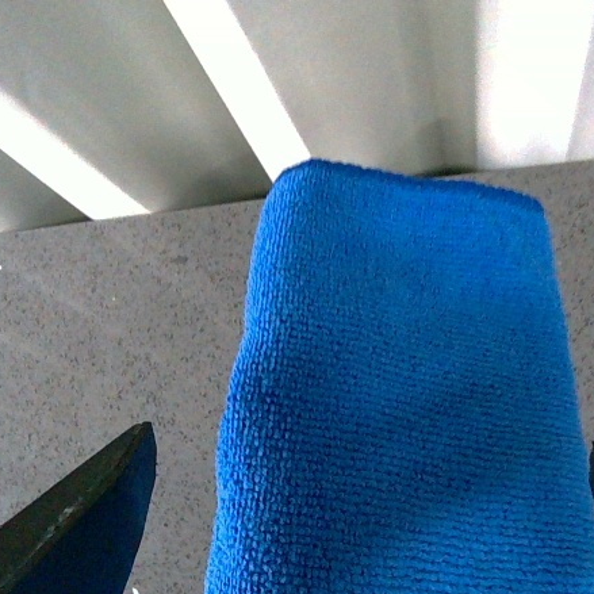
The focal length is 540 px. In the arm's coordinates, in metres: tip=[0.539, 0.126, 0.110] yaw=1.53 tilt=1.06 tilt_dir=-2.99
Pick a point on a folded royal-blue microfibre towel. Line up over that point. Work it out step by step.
Folded royal-blue microfibre towel: at (399, 338)
Going straight down, the gripper lands at: (401, 491)
Offset right in the image ≈ 0.002 m
Offset up in the image ≈ 0.043 m
Image right, in the arm's axes = (cos(yaw), sin(yaw)) = (cos(1.53), sin(1.53)) = (0.041, 0.999)
Image up, in the arm's axes = (-sin(yaw), cos(yaw)) = (-0.999, 0.041)
Move = offset right * image right + offset up * image up = 0.002 * (0.041, 0.999) + 0.043 * (-0.999, 0.041) = (-0.043, 0.004) m
Target = tip + move = (0.539, 0.126) + (-0.043, 0.004) = (0.496, 0.130) m
Length of the move = sqrt((-0.043)^2 + 0.004^2) = 0.043 m
Already lined up (within 0.02 m)? 0.043 >= 0.02, so no
